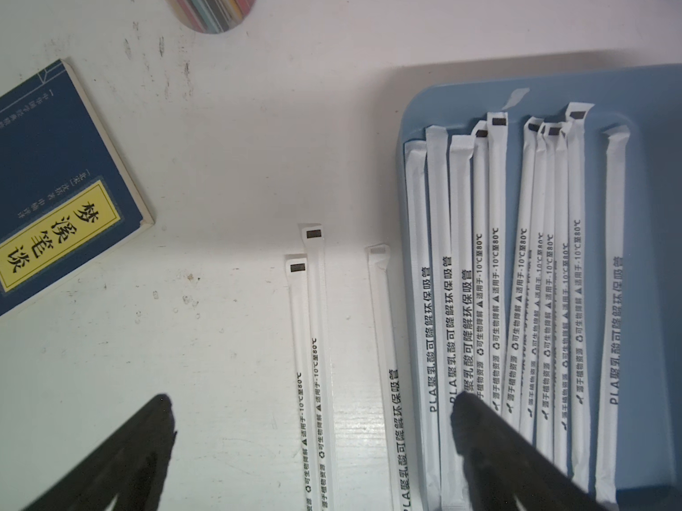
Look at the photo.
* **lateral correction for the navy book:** left
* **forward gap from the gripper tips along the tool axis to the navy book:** 13 centimeters
